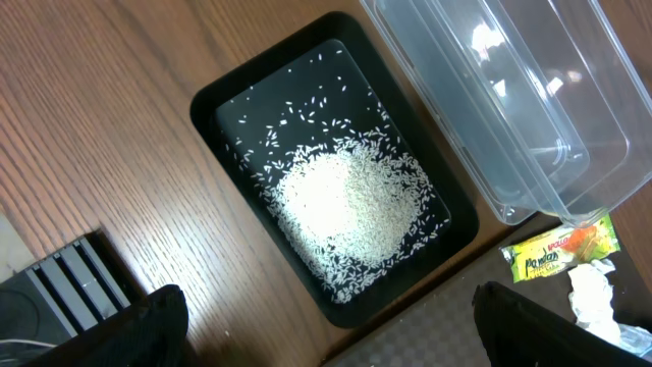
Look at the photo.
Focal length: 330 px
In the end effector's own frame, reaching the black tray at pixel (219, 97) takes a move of 11 cm left, 0 cm up and 27 cm forward.
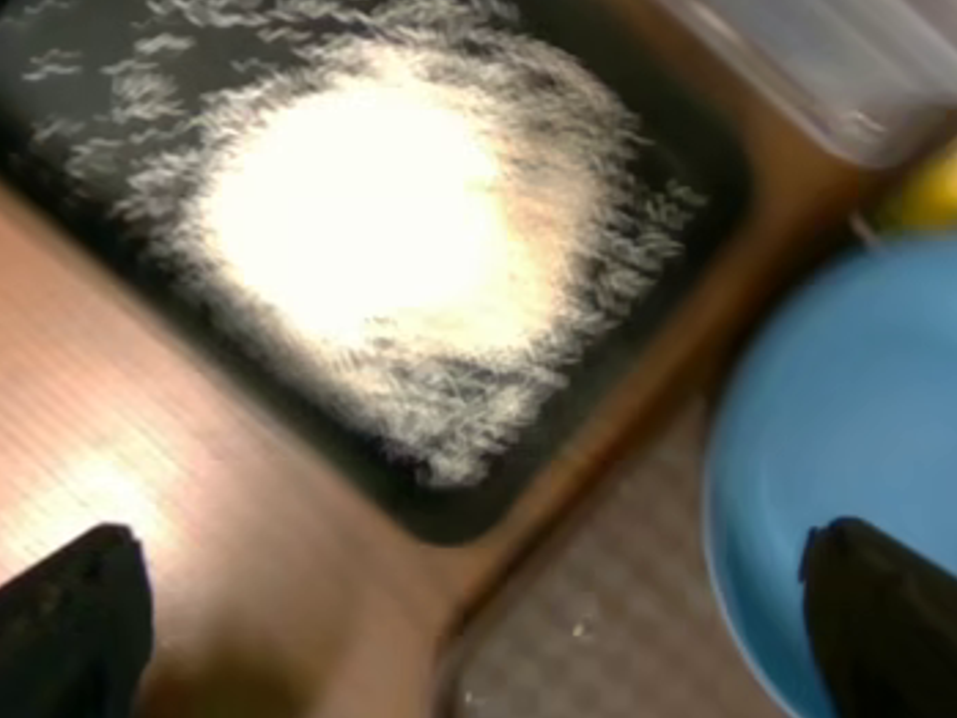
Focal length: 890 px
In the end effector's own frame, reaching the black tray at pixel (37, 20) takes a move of 16 cm left, 1 cm up and 26 cm forward.
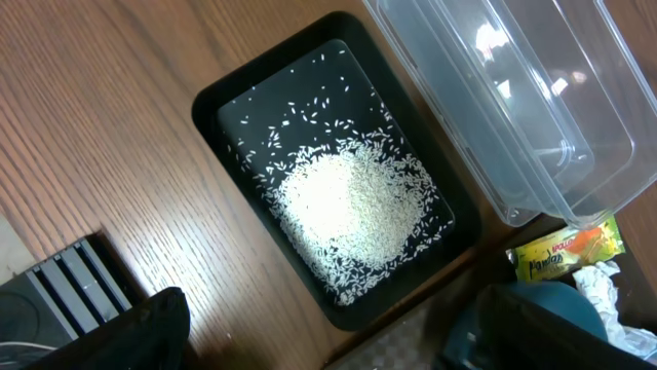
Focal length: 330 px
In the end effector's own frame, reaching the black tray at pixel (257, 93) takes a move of 8 cm left, 1 cm up and 28 cm forward.
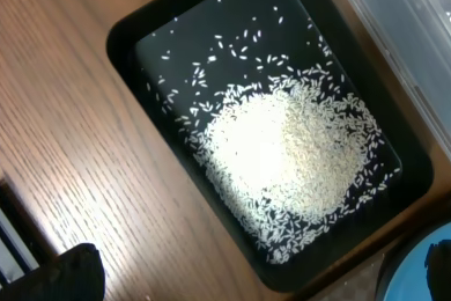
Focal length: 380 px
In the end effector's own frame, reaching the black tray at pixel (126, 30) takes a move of 12 cm left, 1 cm up and 26 cm forward.
